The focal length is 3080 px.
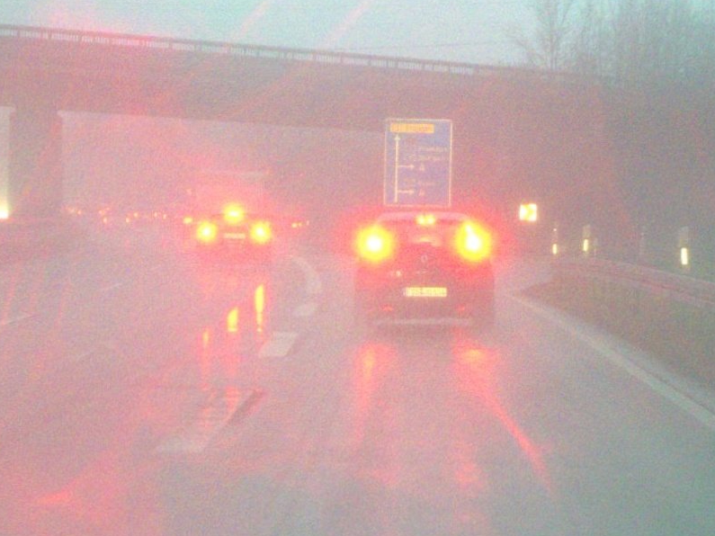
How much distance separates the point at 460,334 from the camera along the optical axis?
35468mm

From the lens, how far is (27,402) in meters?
15.2

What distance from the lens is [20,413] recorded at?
1528 centimetres

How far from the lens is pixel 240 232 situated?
70.1 meters

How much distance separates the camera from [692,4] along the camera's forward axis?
71.7ft

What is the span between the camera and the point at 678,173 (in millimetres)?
21915

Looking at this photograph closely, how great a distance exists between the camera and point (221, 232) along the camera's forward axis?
70.0 m

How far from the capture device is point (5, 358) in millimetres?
15211

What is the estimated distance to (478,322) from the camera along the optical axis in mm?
35570
